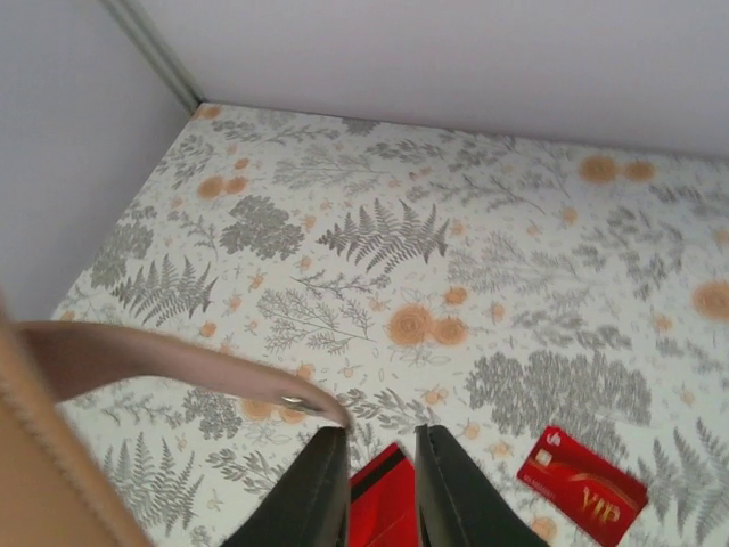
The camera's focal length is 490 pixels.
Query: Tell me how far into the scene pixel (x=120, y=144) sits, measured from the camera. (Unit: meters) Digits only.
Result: 0.737
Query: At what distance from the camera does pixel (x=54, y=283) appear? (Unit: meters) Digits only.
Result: 0.705
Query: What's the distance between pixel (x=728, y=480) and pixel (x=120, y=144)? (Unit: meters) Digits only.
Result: 0.822
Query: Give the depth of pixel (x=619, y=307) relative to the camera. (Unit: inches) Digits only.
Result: 17.5
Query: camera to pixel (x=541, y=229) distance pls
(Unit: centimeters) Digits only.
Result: 50.6
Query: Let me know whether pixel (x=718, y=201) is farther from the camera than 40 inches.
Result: No.
